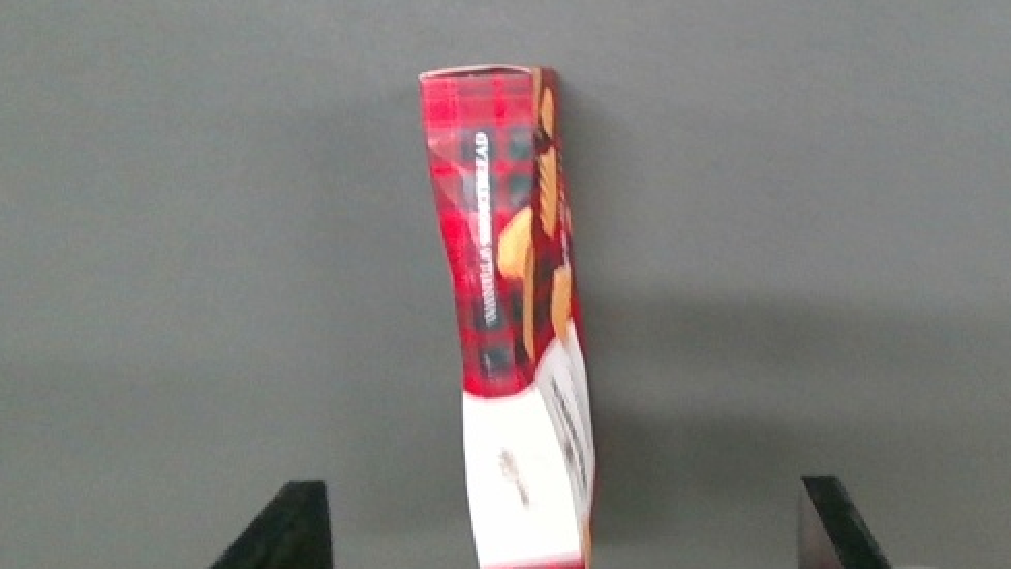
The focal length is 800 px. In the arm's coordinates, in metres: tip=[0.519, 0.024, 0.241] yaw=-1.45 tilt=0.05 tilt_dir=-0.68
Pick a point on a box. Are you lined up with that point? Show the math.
Box: at (513, 342)
Going straight down, the gripper lands at: (574, 271)
Gap right in the picture ~ -0.023 m
Gap up in the picture ~ -0.011 m
Picture right, in the arm's axes = (cos(yaw), sin(yaw)) = (cos(-1.45), sin(-1.45)) = (0.121, -0.993)
Picture up, in the arm's axes = (-sin(yaw), cos(yaw)) = (0.993, 0.121)
Move = gap right * picture right + gap up * picture up = -0.023 * (0.121, -0.993) + (-0.011) * (0.993, 0.121) = (-0.014, 0.022) m
Goal = tip + move = (0.519, 0.024) + (-0.014, 0.022) = (0.505, 0.046) m
Length of the move = sqrt((-0.014)**2 + 0.022**2) = 0.026 m
Lined up (within 0.02 m)? 0.026 >= 0.02, so no
